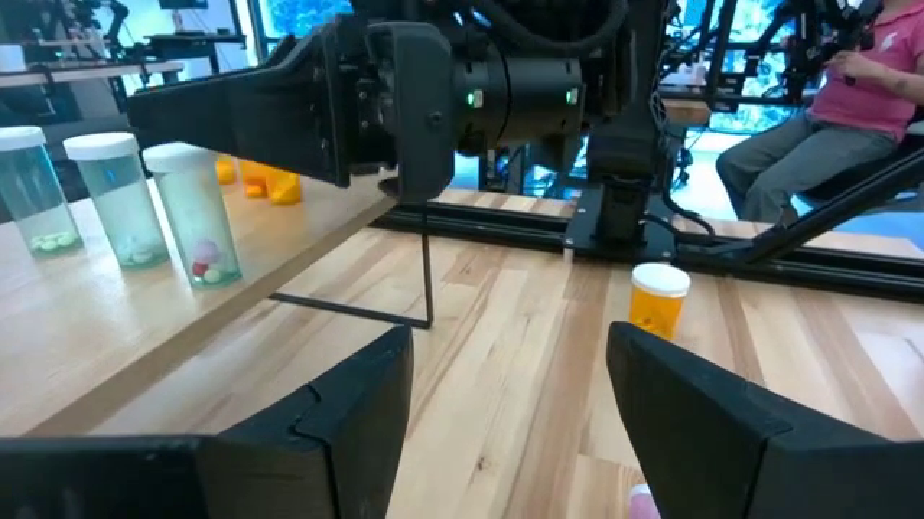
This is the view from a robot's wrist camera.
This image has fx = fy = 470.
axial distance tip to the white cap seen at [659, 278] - 263 mm
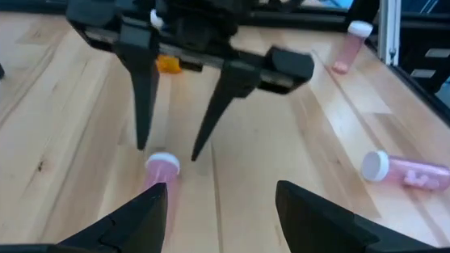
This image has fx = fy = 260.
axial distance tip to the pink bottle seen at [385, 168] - 102 mm
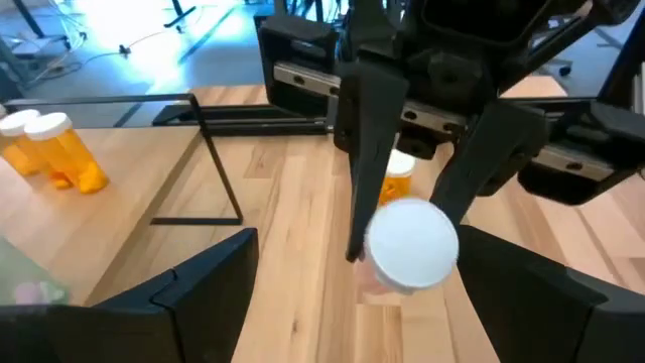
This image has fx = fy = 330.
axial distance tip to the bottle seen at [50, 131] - 124 mm
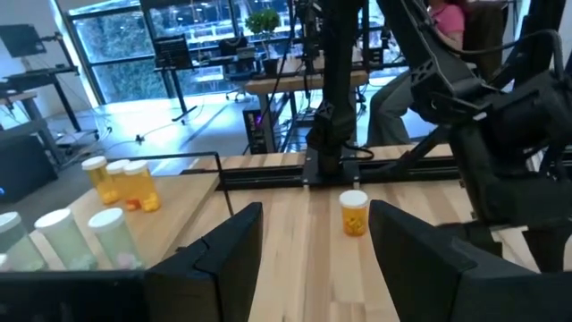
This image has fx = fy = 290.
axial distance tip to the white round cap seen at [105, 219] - 109 mm
